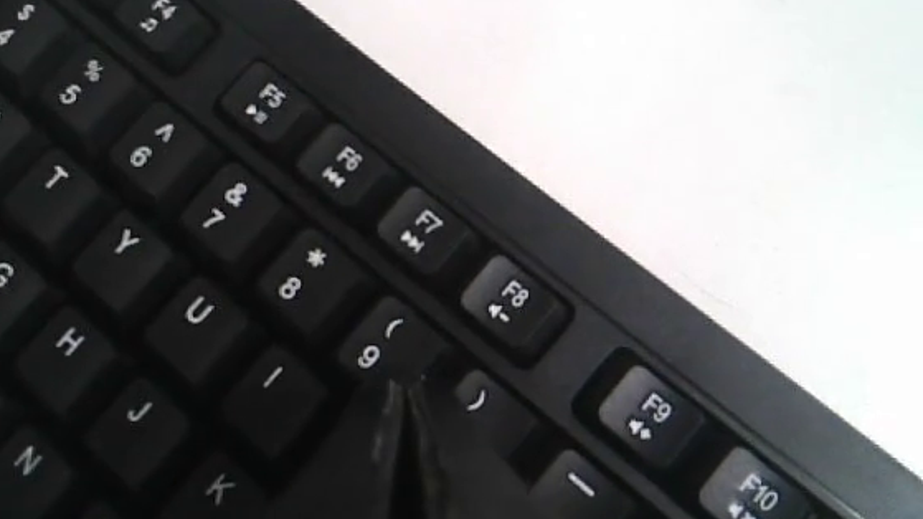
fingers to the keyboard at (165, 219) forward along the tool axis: 41 millimeters
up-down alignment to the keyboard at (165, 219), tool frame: up by 28 millimeters
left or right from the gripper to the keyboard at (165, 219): left
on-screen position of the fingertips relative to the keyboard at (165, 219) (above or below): below
